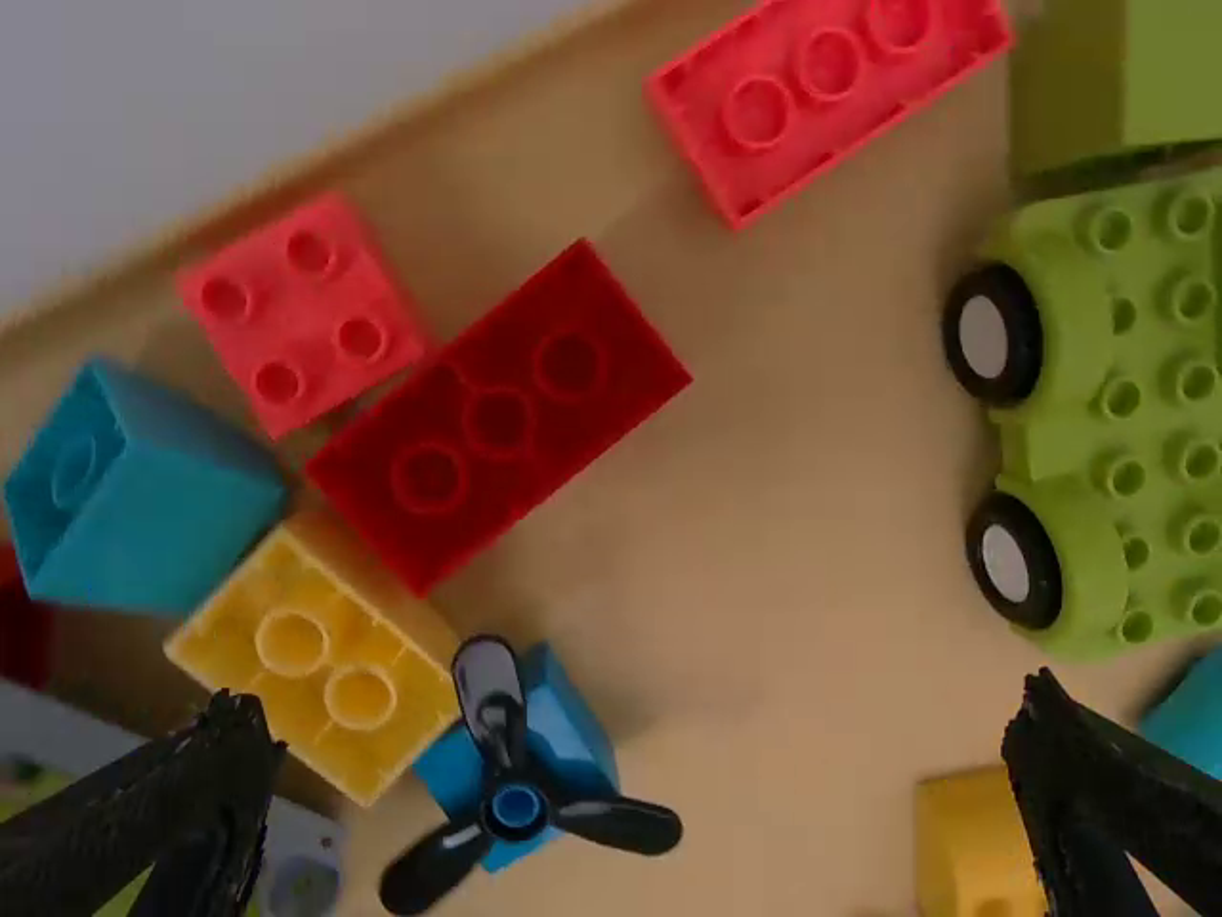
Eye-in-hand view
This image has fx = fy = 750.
[request] Compute the depth of the long red block @ column 562, row 367 in camera coordinates. No need to be exact. Don't use digits.
[reply] fourteen centimetres
[request] Can the hand, opened 1.4 centimetres, get around the square red block @ column 298, row 306?
[reply] no
[request] The long red block @ column 562, row 367 length? No need to be exact. Don't use digits.
[reply] seven centimetres
[request] Give me the width of the long red block @ column 562, row 367, please. No need to be exact. Don't use digits.
[reply] three centimetres
[request] For this image, determine the depth of the square red block @ column 298, row 306. No need to be exact. Don't use digits.
[reply] thirteen centimetres
[request] Camera distance of the teal block @ column 138, row 497? No need to be exact. Don't use digits.
[reply] thirteen centimetres
